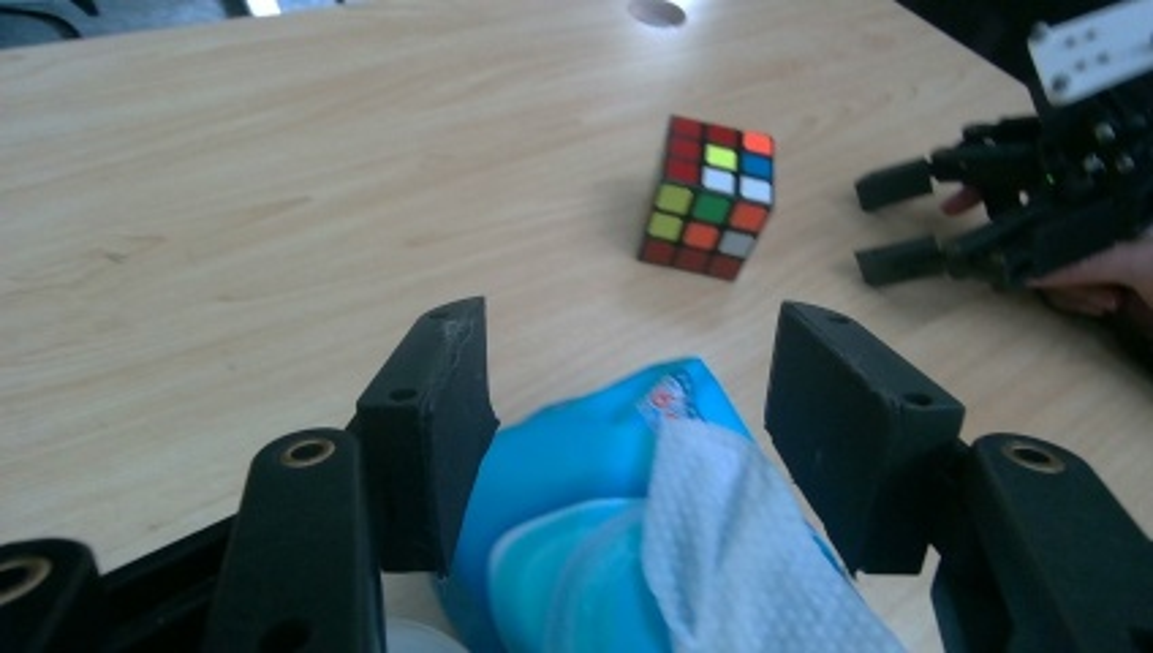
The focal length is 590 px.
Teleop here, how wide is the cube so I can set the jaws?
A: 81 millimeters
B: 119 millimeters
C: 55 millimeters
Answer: C
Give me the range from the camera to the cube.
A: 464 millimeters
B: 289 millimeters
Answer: B
